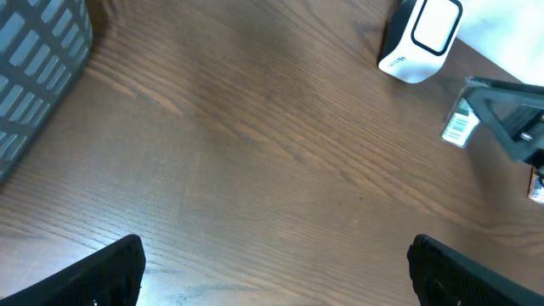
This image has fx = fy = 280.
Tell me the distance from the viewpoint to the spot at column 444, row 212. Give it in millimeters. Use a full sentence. From the lens, the spot at column 444, row 212 is about 489 mm away.
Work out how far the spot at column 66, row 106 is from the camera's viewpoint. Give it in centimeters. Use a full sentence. The spot at column 66, row 106 has a depth from the camera of 31.5 cm.
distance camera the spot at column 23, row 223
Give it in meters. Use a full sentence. The spot at column 23, row 223 is at a depth of 0.293 m.
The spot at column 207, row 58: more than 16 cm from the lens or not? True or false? True.
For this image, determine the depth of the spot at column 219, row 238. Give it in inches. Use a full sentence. The camera is separated from the spot at column 219, row 238 by 14.1 in.
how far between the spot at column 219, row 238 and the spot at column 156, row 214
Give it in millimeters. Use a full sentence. As the crow flies, the spot at column 219, row 238 to the spot at column 156, row 214 is 84 mm.
